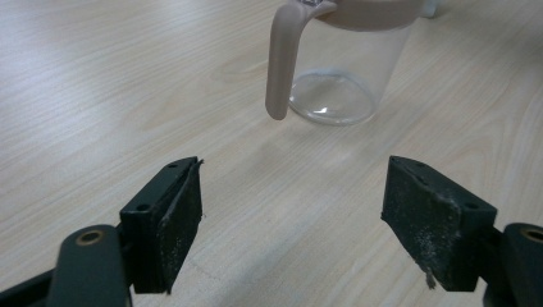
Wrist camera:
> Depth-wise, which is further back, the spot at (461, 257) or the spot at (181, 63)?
The spot at (181, 63).
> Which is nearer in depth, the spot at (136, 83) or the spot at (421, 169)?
The spot at (421, 169).
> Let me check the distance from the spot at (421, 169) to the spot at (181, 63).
23.1 cm.
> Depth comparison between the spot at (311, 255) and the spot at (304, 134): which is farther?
The spot at (304, 134).
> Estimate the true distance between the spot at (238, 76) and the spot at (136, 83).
8.6 cm.
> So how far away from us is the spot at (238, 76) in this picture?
24.5 cm.
